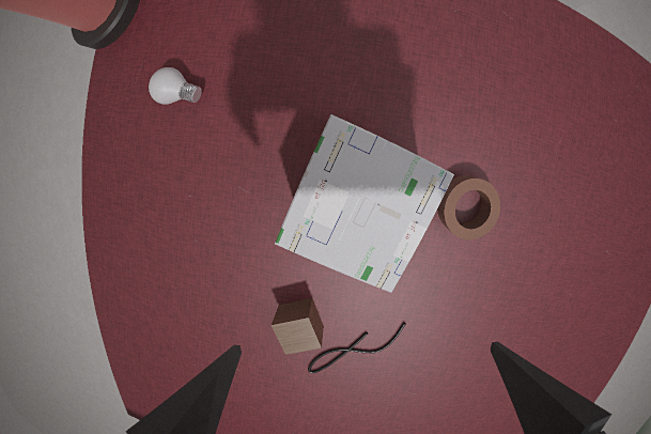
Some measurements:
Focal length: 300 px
Prompt: Please find the distance between the point at 545,331 and the gripper's fingertips. Report lengths in cm.
Response: ~28.9 cm

Prompt: please estimate depth for the point at 122,285
Report lengths in cm.
Response: ~26.6 cm

Prompt: Compute the x-y correction (gripper frame, no approach) needed to point the gripper at the bulb. Report lengths in cm.
Response: left 14.5 cm; up 13.5 cm

Prompt: To grab the roll of tape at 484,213, do I steer left or right?
Response: right

Prompt: Which way is the block at 298,326 from the fingertips, left or right, and how far? Report lengths in cm.
Response: left 4.8 cm

Prompt: Where's the point at 375,409 relative to the claw, left or right?
Response: right

Prompt: Which side would I find the point at 122,285 on relative to my fingers, left or right?
Response: left

